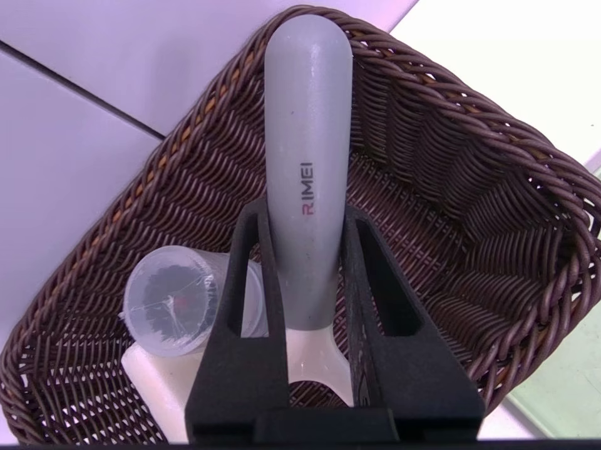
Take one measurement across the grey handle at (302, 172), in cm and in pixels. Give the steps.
True size ~ 2.3 cm
Endpoints: (266, 172), (347, 173)
Size in pixels = sqrt((347 - 266)**2 + (173 - 172)**2) = 81 px
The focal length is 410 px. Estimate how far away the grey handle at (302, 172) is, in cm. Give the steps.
Depth = focal length * true size / size in pixels = 410 * 2.3 / 81 = 11.6 cm
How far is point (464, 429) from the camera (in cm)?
6.8
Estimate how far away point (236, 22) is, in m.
0.206
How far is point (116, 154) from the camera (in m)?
0.214
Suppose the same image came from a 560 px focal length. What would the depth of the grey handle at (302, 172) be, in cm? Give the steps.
Depth = focal length * true size / size in pixels = 560 * 2.3 / 81 = 15.9 cm
